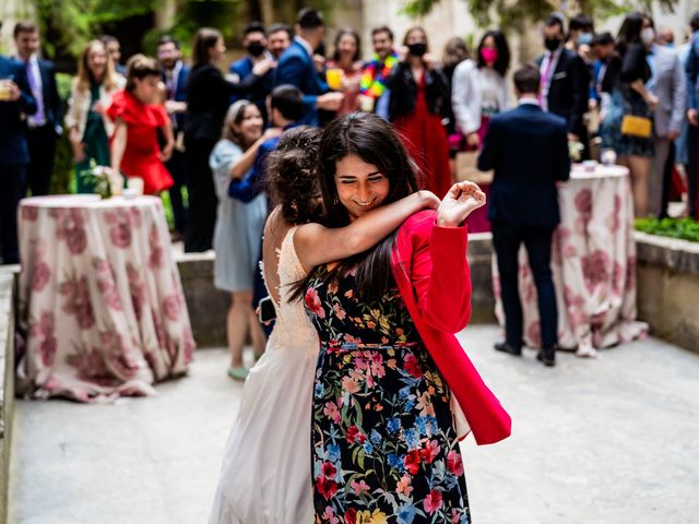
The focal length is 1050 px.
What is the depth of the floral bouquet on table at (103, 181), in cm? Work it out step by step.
Edge pixels: (78, 171), (122, 193)
True size ≈ 29.1 cm
Size in pixels = √((122 - 78)² + (193 - 171)²) = 49 px
Distance = focal length · true size / size in pixels = 1050 · 29.1 / 49 = 623.6 cm
